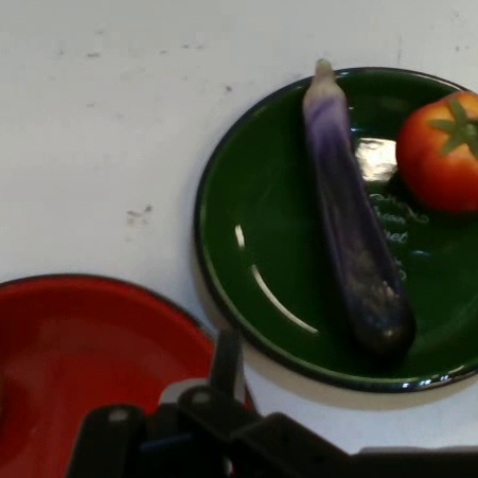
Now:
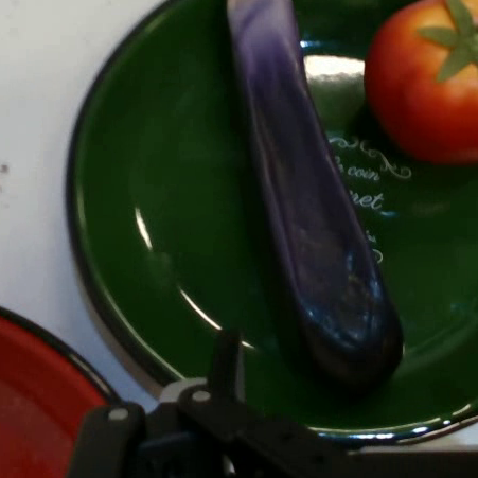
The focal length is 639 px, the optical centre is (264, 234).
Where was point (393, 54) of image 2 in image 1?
[413, 137]
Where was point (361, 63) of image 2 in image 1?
[394, 143]
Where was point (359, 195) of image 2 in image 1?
[391, 233]
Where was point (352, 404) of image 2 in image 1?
[380, 367]
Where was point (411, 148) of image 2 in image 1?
[426, 200]
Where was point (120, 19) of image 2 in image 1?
[227, 112]
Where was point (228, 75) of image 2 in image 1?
[301, 150]
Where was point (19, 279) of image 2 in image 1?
[158, 281]
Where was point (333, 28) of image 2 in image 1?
[375, 119]
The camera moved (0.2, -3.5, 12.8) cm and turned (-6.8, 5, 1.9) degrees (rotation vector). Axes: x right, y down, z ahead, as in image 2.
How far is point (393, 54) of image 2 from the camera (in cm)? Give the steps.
Same point in image 1: (413, 137)
Lens distortion: small
Corrected for the turn = (413, 137) rotated by (6.8, -5, -1.9) degrees = (354, 56)
Shift in x = 354 - 393 = -39 px
Pixels from centre = 354 - 264 = 90 px
Depth = (focal length * move right - pixels from centre * move ahead) / shift = (639 * 0.2 - 90 * 12.8) / (-39) = (127.8 - 1152) / (-39) = -1024.2 / (-39) = 26.3 cm
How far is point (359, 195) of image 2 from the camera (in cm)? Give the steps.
Same point in image 1: (391, 233)
Lens distortion: small
Corrected for the turn = (391, 233) rotated by (6.8, -5, -1.9) degrees = (333, 154)
Shift in y = 154 - 195 = -41 px
Pixels from centre = 154 - 234 = -80 px
Depth = (focal length * move down - pixels from centre * move ahead) / shift = (639 * (-3.5) - (-80) * 12.8) / (-41) = (-2236.5 - (-1024)) / (-41) = -1212.5 / (-41) = 29.6 cm
